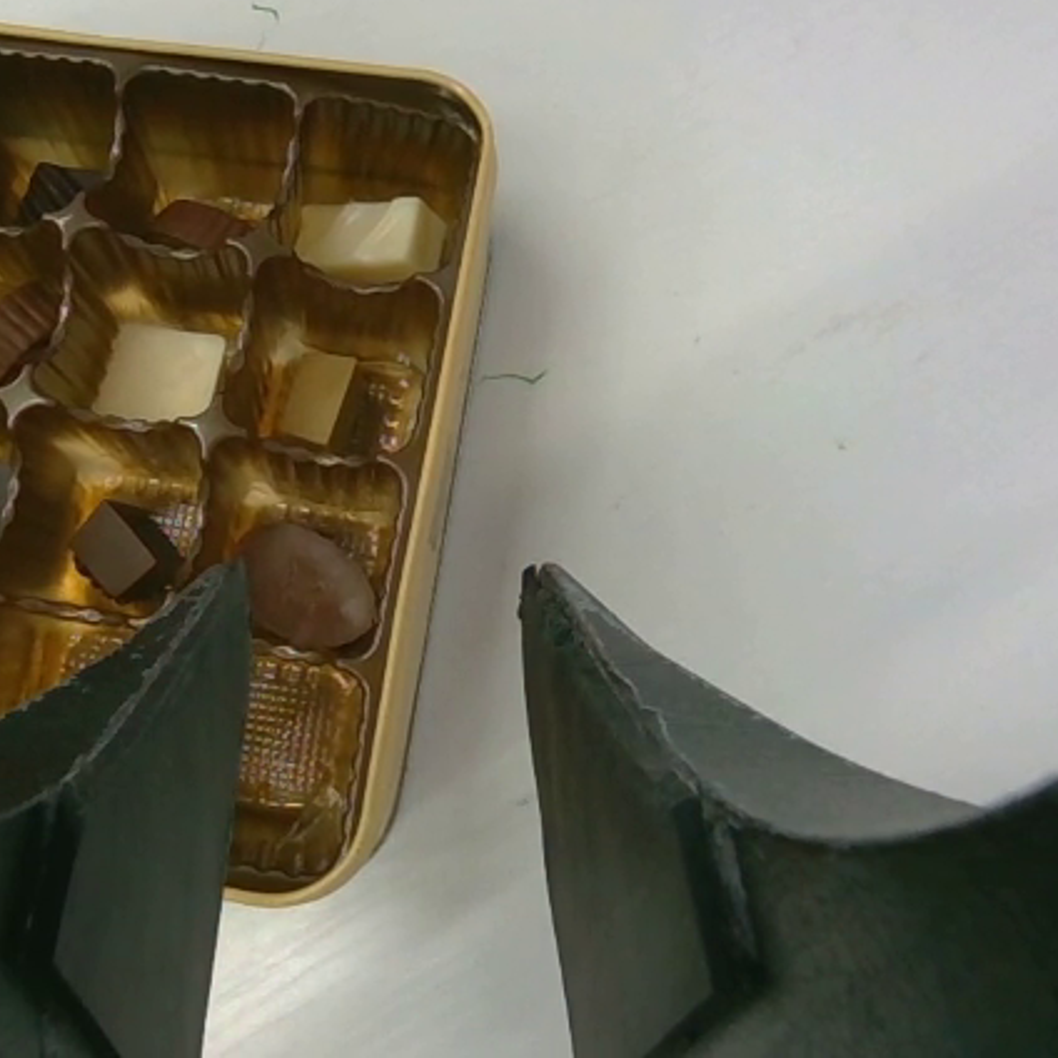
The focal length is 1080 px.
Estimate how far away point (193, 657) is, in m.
0.11
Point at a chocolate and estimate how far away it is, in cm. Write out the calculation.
Pixel: (315, 597)
Opposite edges: (296, 526), (323, 650)
Size in pixels = √((323 − 296)² + (650 − 526)²) = 127 px
Real size ≈ 2.9 cm
Depth = focal length × real size ÷ size in pixels = 1080 × 2.9 ÷ 127 = 24.7 cm
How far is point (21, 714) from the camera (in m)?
0.09
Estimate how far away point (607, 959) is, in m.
0.09
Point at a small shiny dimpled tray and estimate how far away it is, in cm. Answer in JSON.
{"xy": [71, 310], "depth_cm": 24.3}
